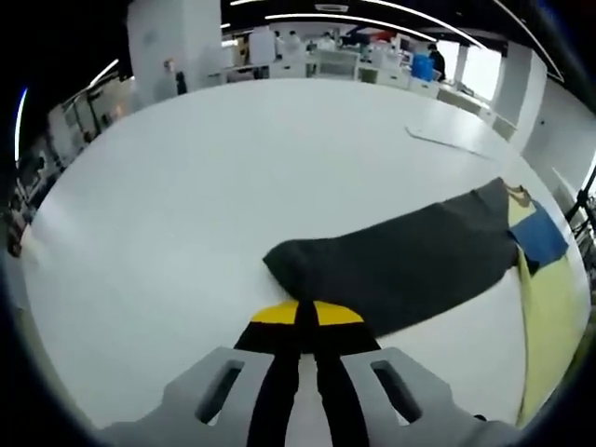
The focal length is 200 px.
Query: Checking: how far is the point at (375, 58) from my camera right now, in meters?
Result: The range from the camera to the point at (375, 58) is 1.618 metres.
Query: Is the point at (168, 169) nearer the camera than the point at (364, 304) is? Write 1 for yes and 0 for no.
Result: 0
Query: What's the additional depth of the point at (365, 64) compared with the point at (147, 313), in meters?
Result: Relative to the camera, the point at (365, 64) is deeper than the point at (147, 313) by 1.603 metres.
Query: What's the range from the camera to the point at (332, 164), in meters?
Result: The camera sees the point at (332, 164) at a depth of 0.259 metres.
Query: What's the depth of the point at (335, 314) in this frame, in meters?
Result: In camera coordinates, the point at (335, 314) has a depth of 0.090 metres.
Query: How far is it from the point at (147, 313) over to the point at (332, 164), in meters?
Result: Measured point to point, the point at (147, 313) and the point at (332, 164) are 0.279 metres apart.
